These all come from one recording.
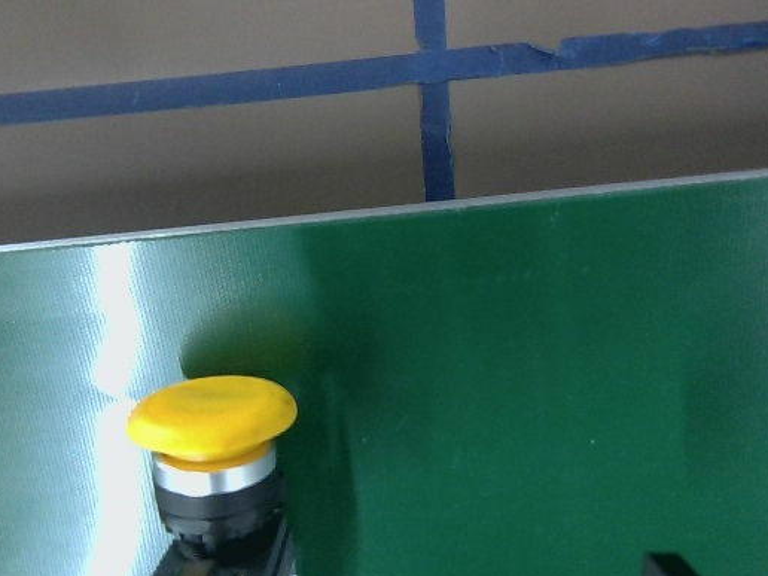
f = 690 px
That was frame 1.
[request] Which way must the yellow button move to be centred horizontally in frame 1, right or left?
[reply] right
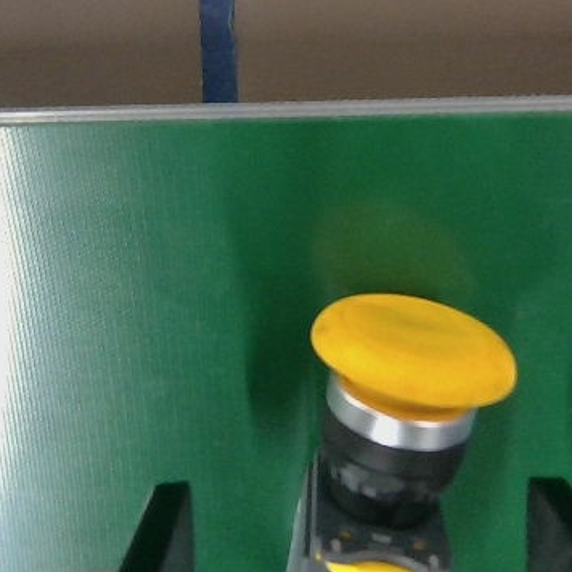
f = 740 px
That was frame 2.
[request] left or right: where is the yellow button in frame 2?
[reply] right
